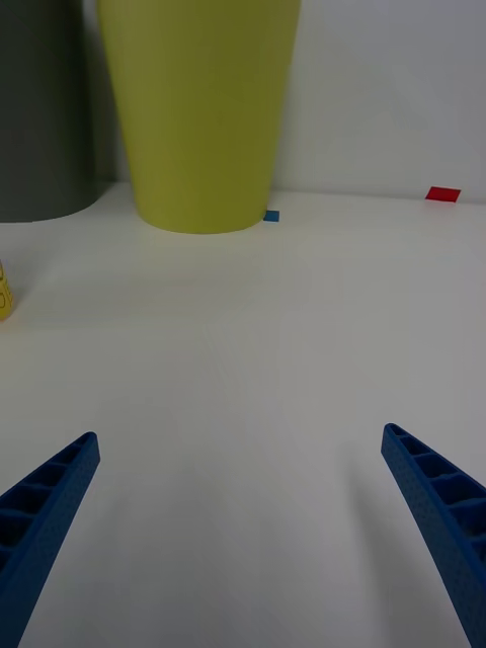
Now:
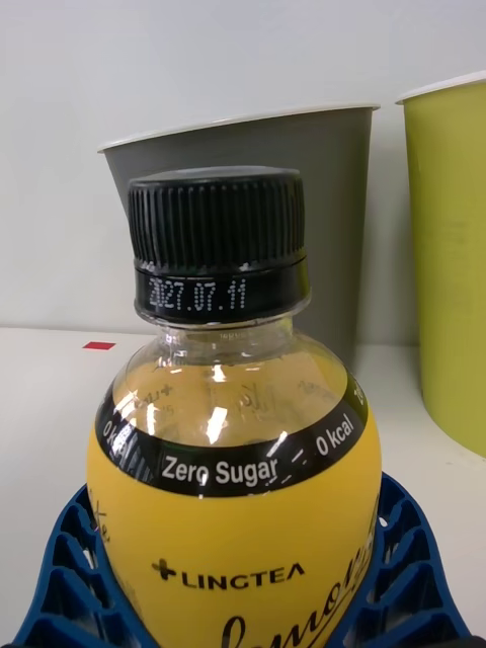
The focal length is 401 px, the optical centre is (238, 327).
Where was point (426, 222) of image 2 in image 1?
[108, 60]
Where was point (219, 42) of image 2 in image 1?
out of view
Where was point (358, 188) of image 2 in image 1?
[68, 30]
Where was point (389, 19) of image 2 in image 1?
out of view
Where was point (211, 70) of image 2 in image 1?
out of view
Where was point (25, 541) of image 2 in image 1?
out of view
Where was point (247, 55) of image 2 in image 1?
out of view
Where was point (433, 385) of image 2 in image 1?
[134, 187]
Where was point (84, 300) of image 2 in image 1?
out of view
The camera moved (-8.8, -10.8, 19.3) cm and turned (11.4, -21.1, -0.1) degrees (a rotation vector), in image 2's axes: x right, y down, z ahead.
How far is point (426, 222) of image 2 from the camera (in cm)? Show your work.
Same point in image 1: (108, 60)
Lens distortion: too large to triangulate
Estimated depth ≈ 24.4 cm
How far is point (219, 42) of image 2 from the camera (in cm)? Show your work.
Same point in image 1: out of view, so can't triangulate
Estimated depth ≈ 36.6 cm
